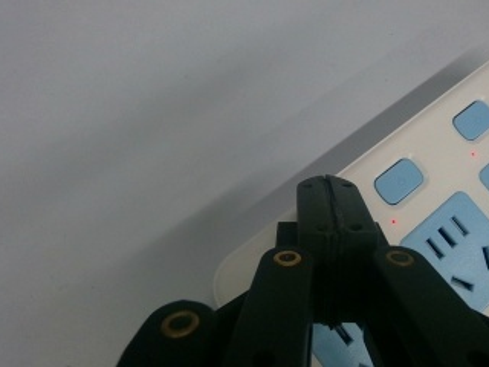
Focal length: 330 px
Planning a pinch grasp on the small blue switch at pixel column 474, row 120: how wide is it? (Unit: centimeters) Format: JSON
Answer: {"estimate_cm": 1.1}
